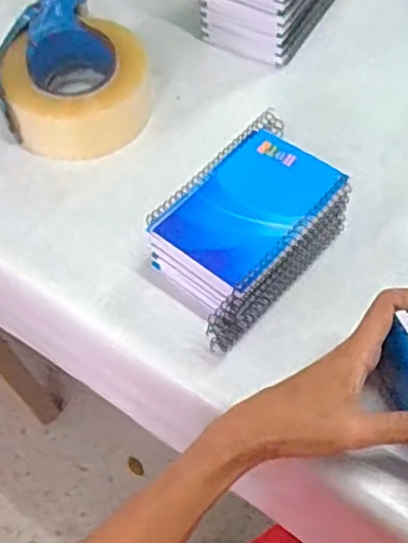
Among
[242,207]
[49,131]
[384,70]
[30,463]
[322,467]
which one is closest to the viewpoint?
[322,467]

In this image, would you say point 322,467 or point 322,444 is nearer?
point 322,444

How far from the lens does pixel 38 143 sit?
554mm

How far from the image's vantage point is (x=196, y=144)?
22.56 inches

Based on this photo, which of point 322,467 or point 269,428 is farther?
point 322,467

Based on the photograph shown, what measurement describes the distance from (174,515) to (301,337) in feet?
0.528

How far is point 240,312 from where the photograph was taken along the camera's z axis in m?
0.441

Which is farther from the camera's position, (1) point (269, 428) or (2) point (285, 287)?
(2) point (285, 287)

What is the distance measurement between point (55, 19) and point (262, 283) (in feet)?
1.015

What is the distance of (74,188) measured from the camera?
0.544 m

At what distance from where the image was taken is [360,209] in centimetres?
53.0

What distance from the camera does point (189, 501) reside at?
0.372m

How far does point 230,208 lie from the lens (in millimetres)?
465

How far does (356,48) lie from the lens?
0.630 metres

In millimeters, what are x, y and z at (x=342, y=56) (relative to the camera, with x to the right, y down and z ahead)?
(130, -202, 626)

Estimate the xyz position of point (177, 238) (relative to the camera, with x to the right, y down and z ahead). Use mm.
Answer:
(-19, -23, 455)

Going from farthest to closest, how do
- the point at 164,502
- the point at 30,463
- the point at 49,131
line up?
1. the point at 30,463
2. the point at 49,131
3. the point at 164,502

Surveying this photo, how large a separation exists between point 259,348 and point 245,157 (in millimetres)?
141

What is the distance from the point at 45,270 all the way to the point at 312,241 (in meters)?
0.205

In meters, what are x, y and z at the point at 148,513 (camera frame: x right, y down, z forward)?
(-0.032, 0.140, 0.363)

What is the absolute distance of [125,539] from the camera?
1.172ft

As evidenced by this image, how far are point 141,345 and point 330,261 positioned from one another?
16.0cm

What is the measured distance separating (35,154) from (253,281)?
0.246 metres
